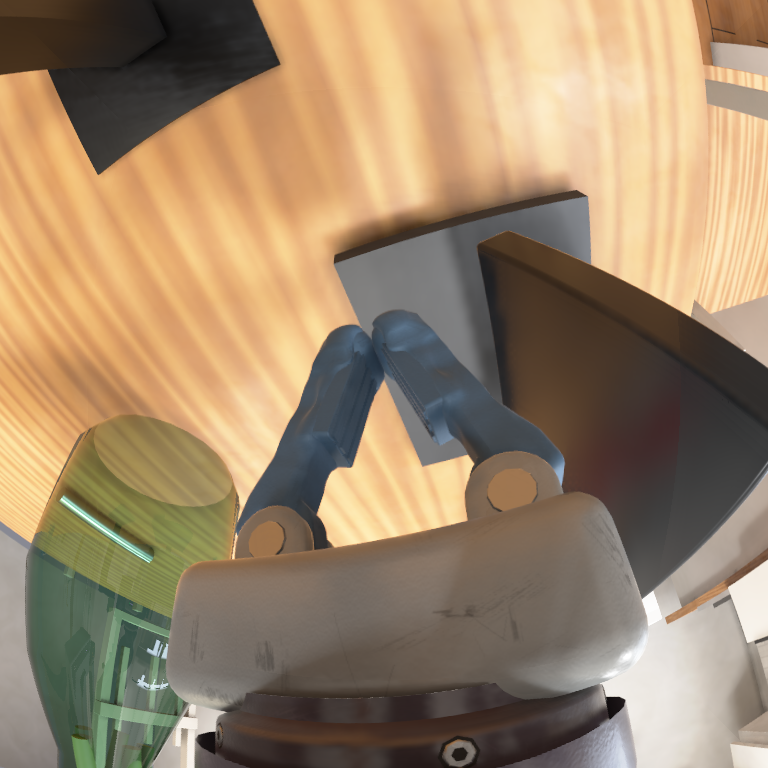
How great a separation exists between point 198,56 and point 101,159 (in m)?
0.066

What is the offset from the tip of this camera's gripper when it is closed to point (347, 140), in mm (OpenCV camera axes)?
(-13, -88, 13)

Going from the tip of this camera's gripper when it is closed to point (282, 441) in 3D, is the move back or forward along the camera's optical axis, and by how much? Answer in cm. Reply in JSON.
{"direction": "back", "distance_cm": 2.9}

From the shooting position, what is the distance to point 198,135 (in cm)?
12.4

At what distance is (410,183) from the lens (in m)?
0.150

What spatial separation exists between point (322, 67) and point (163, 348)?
172mm

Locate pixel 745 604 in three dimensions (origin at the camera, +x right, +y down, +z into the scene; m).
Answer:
(0.862, 0.526, 0.487)

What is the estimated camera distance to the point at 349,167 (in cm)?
14.3

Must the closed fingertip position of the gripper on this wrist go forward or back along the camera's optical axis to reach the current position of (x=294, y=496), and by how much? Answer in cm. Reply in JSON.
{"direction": "back", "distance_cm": 4.0}

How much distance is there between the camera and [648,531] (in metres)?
0.097

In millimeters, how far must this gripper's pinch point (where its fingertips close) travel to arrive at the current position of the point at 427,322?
66

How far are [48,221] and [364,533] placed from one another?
37.0 centimetres

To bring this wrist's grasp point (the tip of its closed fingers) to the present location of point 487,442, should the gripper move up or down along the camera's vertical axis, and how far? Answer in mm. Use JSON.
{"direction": "down", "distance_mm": 25}

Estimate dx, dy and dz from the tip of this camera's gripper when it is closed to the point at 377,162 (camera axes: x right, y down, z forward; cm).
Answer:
(-0.1, -8.1, 2.0)

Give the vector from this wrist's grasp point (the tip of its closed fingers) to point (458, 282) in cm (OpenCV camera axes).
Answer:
(3.7, -3.3, 4.5)

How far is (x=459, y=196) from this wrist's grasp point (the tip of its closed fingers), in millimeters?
87

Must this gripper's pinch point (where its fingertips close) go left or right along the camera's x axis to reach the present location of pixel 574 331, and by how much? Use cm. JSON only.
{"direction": "right", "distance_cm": 5.5}

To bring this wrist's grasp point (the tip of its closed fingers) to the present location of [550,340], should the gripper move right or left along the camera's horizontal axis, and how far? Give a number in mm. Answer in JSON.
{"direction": "right", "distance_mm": 54}

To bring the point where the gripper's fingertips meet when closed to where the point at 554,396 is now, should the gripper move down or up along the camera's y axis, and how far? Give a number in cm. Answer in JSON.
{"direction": "down", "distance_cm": 1.8}

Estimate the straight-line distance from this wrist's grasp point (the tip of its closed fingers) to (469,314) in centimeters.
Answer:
7.5
